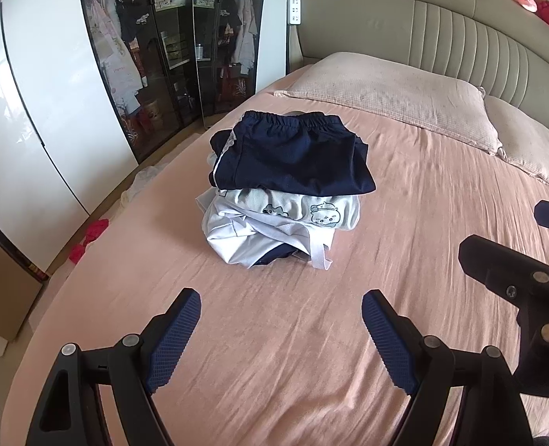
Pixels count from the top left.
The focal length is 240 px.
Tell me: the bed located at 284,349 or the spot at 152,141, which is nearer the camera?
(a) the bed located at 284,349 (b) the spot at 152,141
a
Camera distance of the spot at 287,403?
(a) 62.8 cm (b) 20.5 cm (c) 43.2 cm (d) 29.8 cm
b
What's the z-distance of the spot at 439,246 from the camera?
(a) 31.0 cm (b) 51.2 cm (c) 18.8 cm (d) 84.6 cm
a
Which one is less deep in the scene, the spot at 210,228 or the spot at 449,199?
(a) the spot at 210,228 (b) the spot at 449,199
a
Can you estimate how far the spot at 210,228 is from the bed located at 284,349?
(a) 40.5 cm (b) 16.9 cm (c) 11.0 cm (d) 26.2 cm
b
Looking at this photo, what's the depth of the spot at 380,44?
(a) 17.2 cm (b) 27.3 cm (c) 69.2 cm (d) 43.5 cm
c
